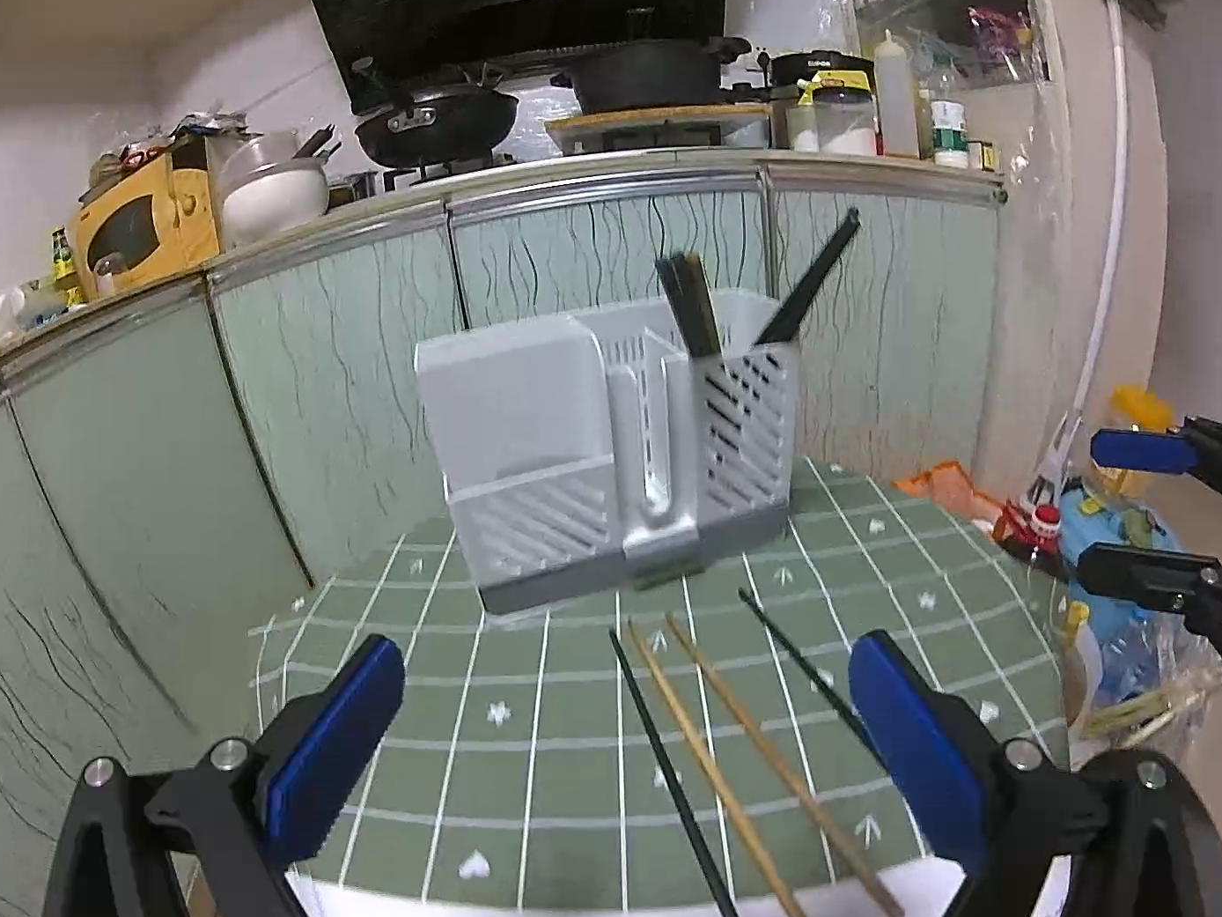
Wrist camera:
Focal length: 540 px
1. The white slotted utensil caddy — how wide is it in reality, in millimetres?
237
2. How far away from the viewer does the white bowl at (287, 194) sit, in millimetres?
620
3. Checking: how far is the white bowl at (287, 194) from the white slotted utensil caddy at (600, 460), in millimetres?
728
